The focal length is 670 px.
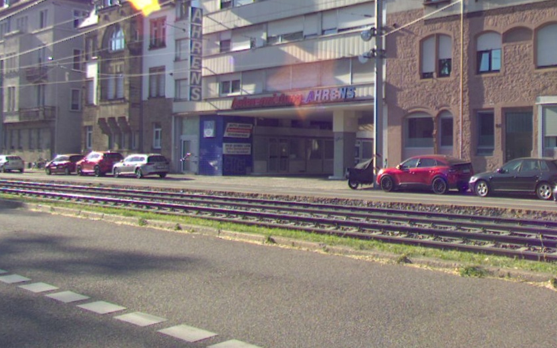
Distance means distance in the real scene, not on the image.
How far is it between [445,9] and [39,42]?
4623cm

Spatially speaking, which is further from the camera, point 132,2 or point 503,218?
point 132,2

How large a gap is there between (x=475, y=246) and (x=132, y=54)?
43616 mm

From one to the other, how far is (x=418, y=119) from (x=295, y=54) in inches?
374

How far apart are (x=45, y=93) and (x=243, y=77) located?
29.0 metres

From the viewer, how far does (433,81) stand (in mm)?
31034

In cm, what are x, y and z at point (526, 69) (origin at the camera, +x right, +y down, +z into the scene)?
(1062, -435, 2725)

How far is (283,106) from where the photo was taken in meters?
39.2

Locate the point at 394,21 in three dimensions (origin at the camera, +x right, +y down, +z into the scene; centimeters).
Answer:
(585, -749, 3284)

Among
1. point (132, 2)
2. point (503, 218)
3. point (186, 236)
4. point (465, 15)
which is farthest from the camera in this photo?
point (132, 2)

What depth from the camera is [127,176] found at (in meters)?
44.0

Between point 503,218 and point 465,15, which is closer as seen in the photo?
point 503,218

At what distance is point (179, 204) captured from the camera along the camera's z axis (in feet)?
70.8

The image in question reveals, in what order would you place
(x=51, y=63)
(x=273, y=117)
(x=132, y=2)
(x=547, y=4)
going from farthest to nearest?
(x=51, y=63) > (x=132, y=2) > (x=273, y=117) > (x=547, y=4)

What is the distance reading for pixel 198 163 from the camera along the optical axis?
4614cm

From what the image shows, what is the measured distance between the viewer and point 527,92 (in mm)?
27196

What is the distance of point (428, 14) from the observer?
1227 inches

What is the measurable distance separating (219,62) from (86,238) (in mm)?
33490

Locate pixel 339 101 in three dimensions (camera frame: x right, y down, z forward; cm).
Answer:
(331, -378, 3564)

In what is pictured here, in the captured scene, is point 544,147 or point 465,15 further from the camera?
point 465,15

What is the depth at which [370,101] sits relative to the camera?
3422 cm

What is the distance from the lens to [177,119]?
4808 centimetres

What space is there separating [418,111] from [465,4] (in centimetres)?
544
